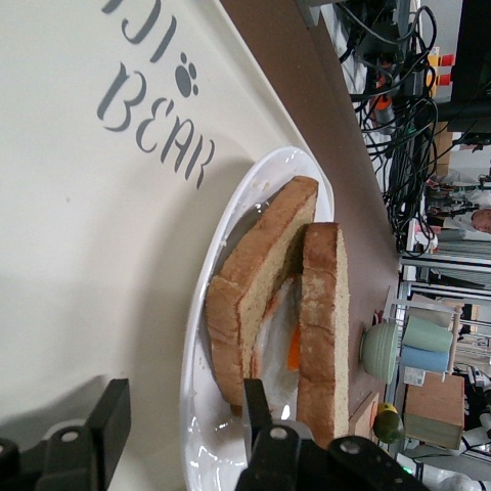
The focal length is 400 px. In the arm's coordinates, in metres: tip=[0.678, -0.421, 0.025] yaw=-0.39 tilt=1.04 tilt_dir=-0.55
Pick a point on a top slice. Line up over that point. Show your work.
Top slice: at (322, 308)
Where the gripper would land: (183, 398)
Gap right in the image ≈ 0.075 m
Gap up in the image ≈ 0.021 m
Image right, in the arm's axes = (cos(yaw), sin(yaw)) = (cos(-0.39), sin(-0.39)) = (0.925, -0.380)
Image up, in the arm's axes = (-sin(yaw), cos(yaw)) = (0.380, 0.925)
Move = gap right · image right + gap up · image up = 0.075 · (0.925, -0.380) + 0.021 · (0.380, 0.925) = (0.077, -0.009) m
Target = tip + move = (0.678, -0.421) + (0.077, -0.009) = (0.755, -0.430) m
Distance to move = √(0.077² + (-0.009)²) = 0.078 m
Lined up to begin with (within 0.02 m)? 0.078 ≥ 0.02, so no
